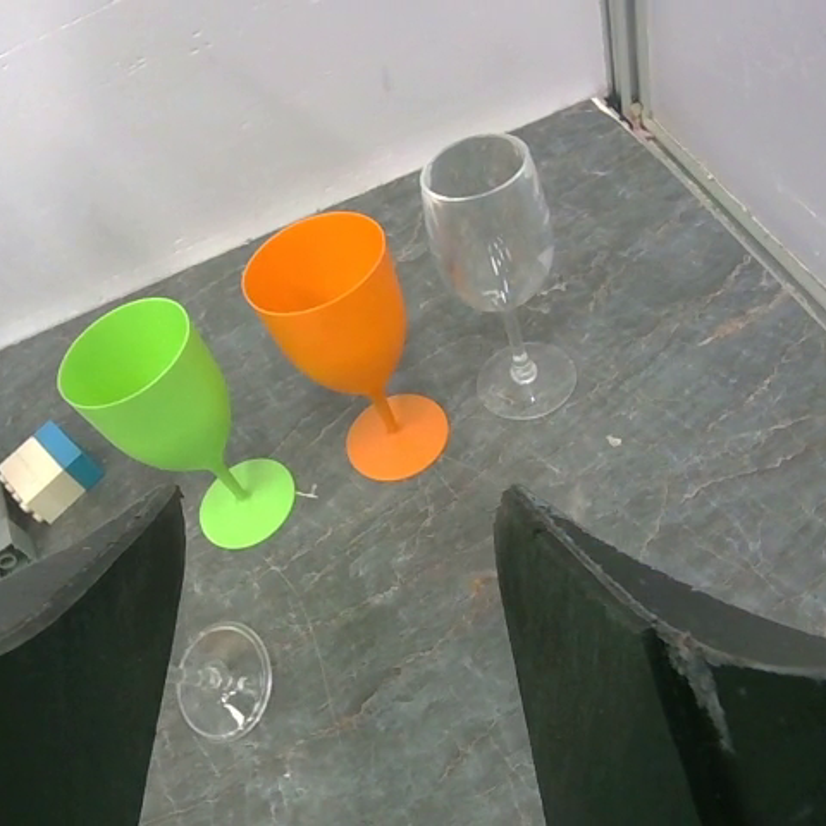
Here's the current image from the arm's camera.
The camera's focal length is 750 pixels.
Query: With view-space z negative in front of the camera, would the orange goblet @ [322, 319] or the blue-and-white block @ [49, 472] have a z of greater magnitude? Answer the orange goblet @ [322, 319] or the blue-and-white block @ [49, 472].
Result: The blue-and-white block.
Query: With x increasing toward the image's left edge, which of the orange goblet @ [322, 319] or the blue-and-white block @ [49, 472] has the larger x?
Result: The blue-and-white block.
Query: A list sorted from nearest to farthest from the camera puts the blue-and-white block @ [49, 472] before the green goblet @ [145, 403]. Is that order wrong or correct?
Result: Wrong.
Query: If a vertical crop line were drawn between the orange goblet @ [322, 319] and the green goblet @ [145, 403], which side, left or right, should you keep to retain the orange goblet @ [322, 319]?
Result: Right.
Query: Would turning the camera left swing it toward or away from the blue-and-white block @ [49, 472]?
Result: Toward.
